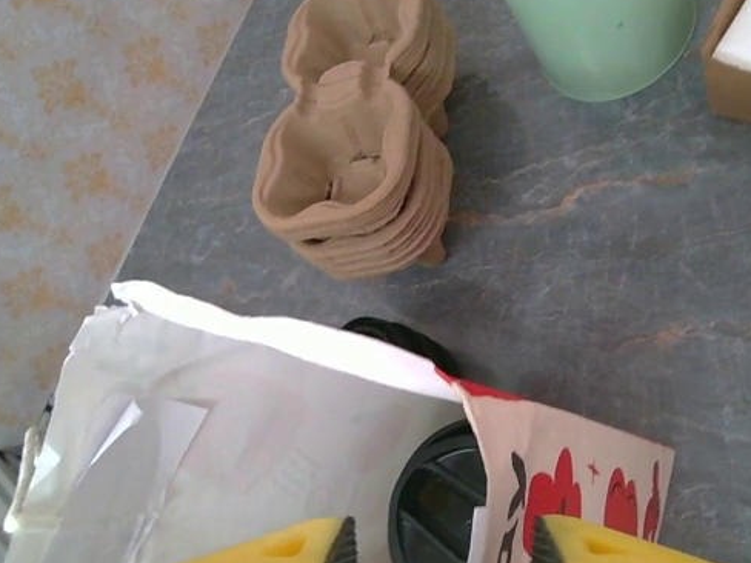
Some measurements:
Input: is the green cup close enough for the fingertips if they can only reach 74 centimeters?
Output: yes
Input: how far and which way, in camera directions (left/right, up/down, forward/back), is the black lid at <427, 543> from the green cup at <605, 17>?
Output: 9.9 centimeters left; 25.9 centimeters down; 10.3 centimeters back
